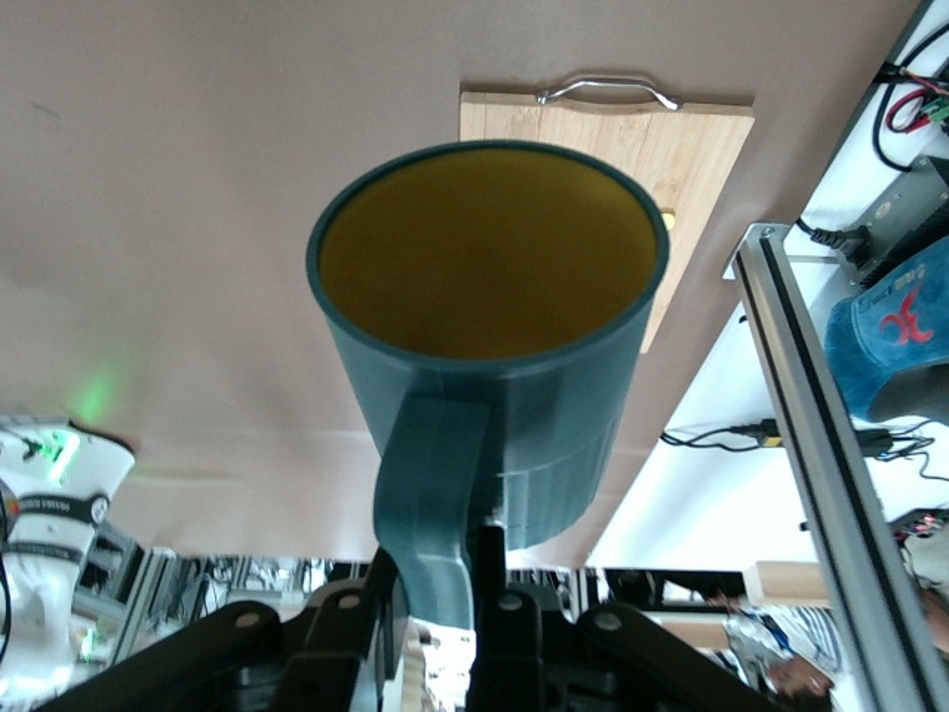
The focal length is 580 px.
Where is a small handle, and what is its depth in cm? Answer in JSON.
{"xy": [549, 95], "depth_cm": 45.6}
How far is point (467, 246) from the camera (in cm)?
19.1
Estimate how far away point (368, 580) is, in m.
0.130
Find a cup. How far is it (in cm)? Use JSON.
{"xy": [485, 273], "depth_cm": 19.7}
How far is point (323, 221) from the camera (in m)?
0.154
